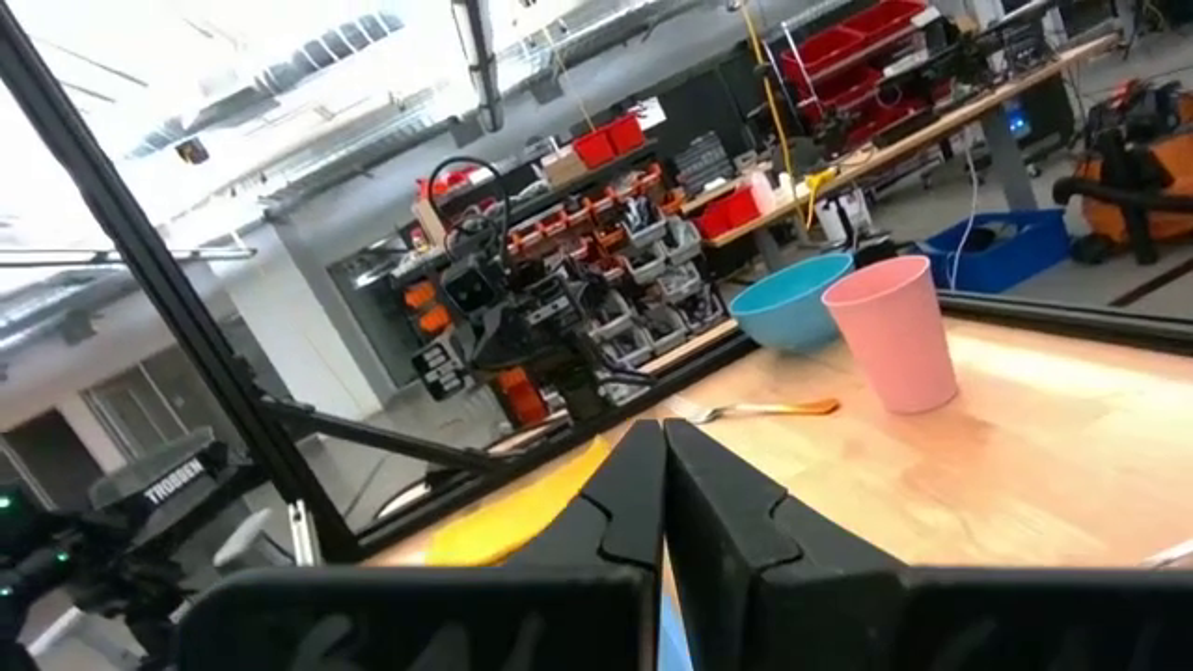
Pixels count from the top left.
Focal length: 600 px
Can you see whether the bowl @ (780,314) or the pink cup @ (884,308) is farther from the camera?
The bowl sits farther back.
Give me the direct distance from the bowl @ (780,314) to the pink cup @ (884,308). (in cm)
Approximately 21.6 cm.
What length does the pink cup @ (884,308) have (cm)?
12.3 cm, roughly.
